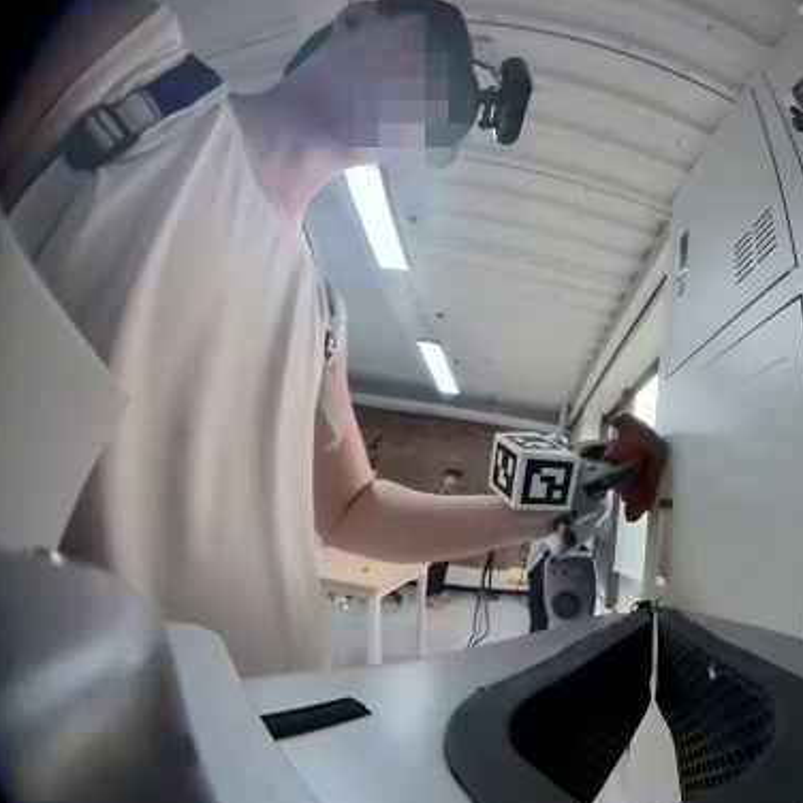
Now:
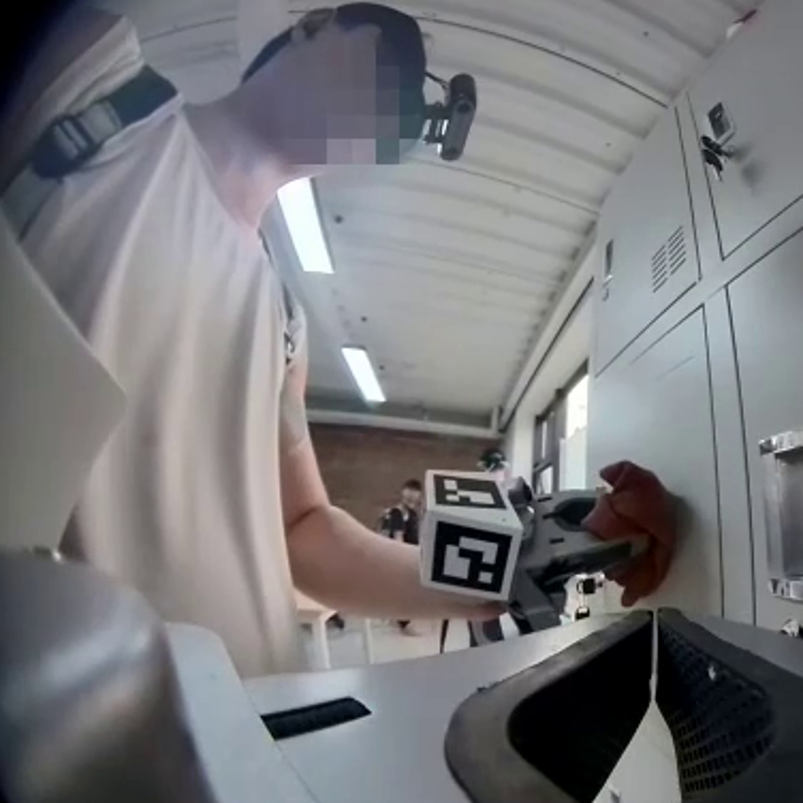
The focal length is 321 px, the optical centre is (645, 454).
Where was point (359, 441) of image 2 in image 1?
[433, 430]
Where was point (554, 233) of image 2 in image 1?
[624, 233]
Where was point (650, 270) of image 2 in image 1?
[732, 259]
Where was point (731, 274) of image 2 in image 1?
out of view
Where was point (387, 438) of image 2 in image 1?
[460, 429]
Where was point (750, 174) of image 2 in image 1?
out of view
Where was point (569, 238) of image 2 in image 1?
[639, 238]
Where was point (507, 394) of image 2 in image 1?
[576, 391]
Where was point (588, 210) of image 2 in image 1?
[658, 209]
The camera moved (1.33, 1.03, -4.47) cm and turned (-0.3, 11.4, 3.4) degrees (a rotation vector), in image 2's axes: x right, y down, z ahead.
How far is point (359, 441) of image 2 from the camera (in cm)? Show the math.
In image 1: (433, 430)
Lens distortion: too large to triangulate
Depth by eye: about 326.9 cm
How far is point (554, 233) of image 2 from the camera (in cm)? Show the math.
In image 1: (624, 233)
Lens distortion: too large to triangulate
Depth by eye: about 174.7 cm
